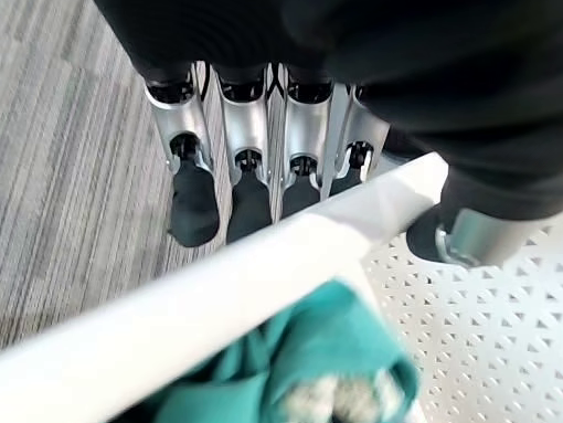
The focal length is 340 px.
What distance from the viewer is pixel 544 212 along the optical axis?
7.8cm

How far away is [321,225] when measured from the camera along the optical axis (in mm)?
89

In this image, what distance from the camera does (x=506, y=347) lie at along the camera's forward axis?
204mm

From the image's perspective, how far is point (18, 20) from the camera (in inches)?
24.40

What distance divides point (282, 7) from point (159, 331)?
62 millimetres

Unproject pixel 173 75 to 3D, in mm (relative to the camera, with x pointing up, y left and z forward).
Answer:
(39, 31, 100)

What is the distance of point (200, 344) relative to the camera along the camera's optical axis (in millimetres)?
68

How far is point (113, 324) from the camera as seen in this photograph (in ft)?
0.202

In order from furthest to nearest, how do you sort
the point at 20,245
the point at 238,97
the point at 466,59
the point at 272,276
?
1. the point at 20,245
2. the point at 238,97
3. the point at 272,276
4. the point at 466,59

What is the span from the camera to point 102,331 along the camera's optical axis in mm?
60

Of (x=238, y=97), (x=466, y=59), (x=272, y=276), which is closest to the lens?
(x=466, y=59)

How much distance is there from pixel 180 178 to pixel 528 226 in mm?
105

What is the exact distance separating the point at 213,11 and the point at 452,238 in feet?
0.259

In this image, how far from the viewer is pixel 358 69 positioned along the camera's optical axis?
0.062 metres

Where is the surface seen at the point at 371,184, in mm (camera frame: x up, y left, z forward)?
(8, -27, 105)

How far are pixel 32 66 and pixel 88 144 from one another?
0.524 ft

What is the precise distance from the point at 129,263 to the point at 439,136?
666 millimetres

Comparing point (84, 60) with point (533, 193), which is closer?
point (533, 193)

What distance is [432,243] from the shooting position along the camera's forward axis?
0.331 feet

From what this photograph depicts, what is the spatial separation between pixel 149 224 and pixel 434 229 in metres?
0.653

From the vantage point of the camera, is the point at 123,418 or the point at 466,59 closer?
the point at 466,59

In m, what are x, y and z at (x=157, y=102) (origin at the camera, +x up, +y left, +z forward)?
(0.037, 0.042, 0.118)

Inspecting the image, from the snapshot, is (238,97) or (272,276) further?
(238,97)
